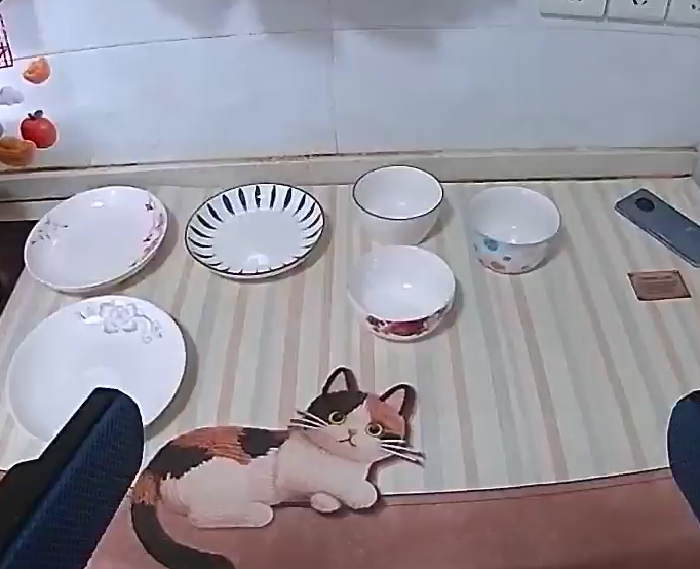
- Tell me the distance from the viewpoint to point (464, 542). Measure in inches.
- 21.0 in
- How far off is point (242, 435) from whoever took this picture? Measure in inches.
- 24.5 in
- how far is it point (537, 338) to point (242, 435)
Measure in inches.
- 13.3 in
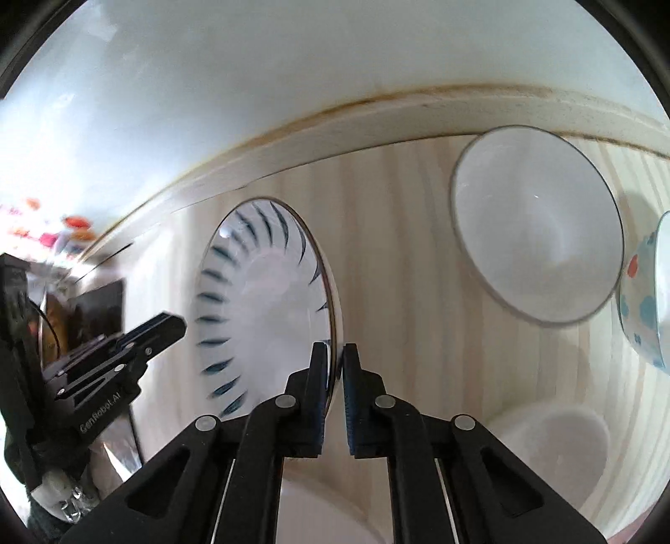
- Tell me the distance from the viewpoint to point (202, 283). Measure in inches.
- 8.0 in
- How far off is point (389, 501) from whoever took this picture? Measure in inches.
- 6.2 in
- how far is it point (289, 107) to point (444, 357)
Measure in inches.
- 8.5 in
